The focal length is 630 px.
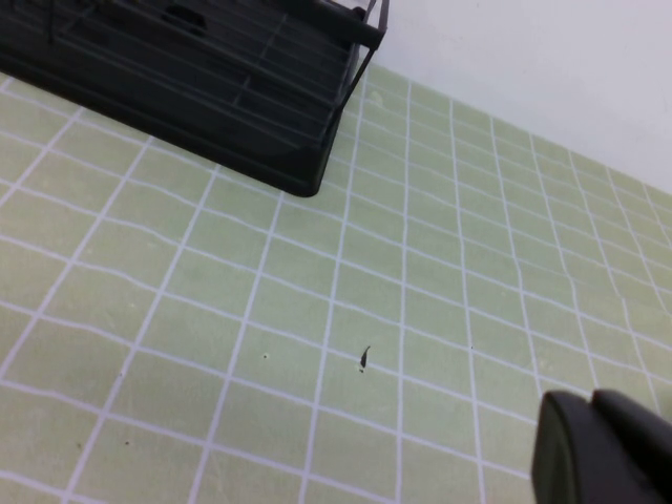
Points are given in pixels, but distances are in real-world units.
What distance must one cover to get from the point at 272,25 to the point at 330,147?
17.0 centimetres

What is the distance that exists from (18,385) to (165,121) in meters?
0.224

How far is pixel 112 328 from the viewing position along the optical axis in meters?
0.327

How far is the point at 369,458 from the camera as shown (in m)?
0.337

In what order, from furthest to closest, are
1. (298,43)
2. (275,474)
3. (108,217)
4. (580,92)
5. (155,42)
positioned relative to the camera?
1. (580,92)
2. (298,43)
3. (155,42)
4. (108,217)
5. (275,474)

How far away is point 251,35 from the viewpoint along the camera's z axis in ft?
1.866

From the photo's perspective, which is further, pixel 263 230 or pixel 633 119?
pixel 633 119

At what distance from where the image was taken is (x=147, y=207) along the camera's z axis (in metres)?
0.400

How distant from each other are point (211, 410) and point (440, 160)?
0.371 m

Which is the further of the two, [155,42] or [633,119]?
[633,119]

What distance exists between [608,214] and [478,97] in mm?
190

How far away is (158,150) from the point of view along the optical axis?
1.451 feet

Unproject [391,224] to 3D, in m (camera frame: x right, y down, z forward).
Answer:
(0.045, -0.033, 0.496)

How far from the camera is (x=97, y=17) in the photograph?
464 mm

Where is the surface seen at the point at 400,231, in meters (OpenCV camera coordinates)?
(0.052, -0.027, 0.495)

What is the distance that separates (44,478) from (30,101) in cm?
26.4

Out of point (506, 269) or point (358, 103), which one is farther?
point (358, 103)

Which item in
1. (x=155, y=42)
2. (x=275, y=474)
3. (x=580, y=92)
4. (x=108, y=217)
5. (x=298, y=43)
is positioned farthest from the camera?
(x=580, y=92)

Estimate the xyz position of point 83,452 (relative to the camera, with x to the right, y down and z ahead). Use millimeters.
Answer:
(-108, 81, 278)

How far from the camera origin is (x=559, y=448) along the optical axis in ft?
0.337

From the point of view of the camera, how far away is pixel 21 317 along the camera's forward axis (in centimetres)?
31.0

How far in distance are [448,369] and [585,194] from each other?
360mm

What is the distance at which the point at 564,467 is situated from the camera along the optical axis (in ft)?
0.323
